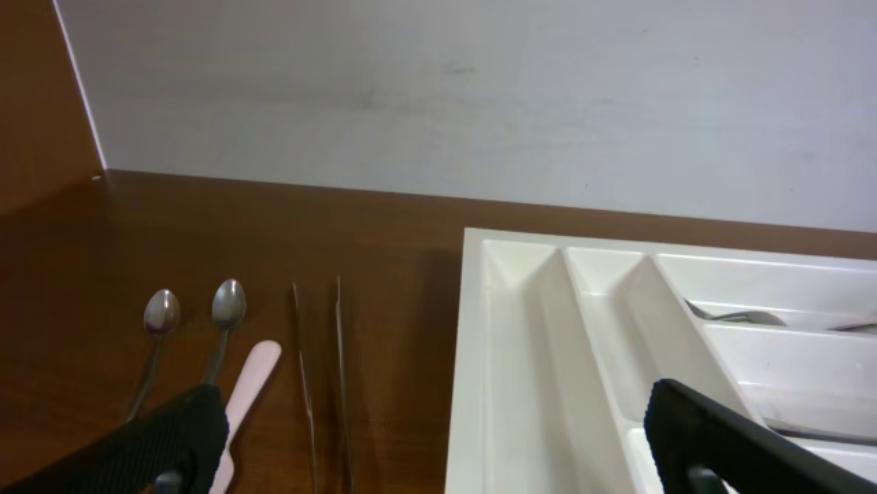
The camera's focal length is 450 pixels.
Compared with the fingertips, the white plastic spoon at 263,357 sits off to the side by 5 inches to the left.
The forward offset of the metal spoon at 162,308 from the gripper's fingertips along the gripper's axis is 9 inches.
The metal spoon at 162,308 is positioned to the gripper's left.
